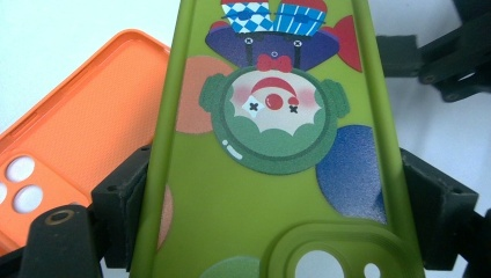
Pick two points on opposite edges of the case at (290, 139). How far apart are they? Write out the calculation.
Actual size ≈ 6.8 cm
Endpoints: (154, 139), (396, 139)
Size in pixels = 396 − 154 = 242 px
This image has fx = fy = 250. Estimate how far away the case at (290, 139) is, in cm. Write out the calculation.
Depth = focal length × actual size / size in pixels = 250 × 6.8 / 242 = 7.0 cm
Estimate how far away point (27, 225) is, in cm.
14.0
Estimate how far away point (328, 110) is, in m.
0.07
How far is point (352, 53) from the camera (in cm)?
8.0
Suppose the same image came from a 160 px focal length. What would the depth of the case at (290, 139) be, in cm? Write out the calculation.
Depth = focal length × actual size / size in pixels = 160 × 6.8 / 242 = 4.5 cm
